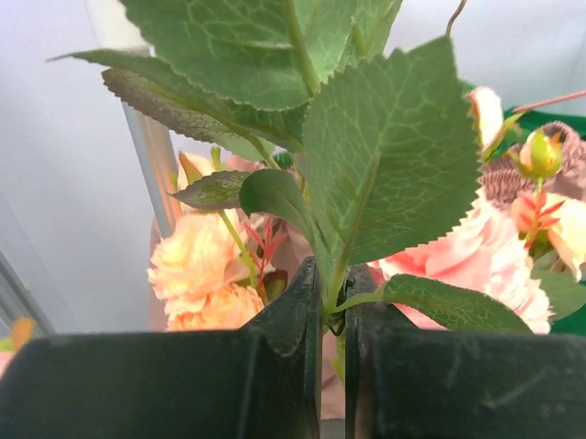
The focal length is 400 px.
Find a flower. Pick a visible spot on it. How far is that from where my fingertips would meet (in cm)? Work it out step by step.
Where the fingertips would meet: pixel (331, 269), depth ≈ 14.9 cm
Flower: pixel (571, 223), depth ≈ 23.5 cm
Ahead = object depth - fingertip depth = 23.5 - 14.9 = 8.6 cm
Right of the fingertips ≈ 14.2 cm
Down from the fingertips ≈ -1.7 cm
Distance = sqrt(ahead^2 + right^2 + down^2) = sqrt(8.6^2 + 14.2^2 + (-1.7)^2) = 16.7 cm
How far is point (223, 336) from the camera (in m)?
0.034
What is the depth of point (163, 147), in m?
0.221
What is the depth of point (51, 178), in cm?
45.3
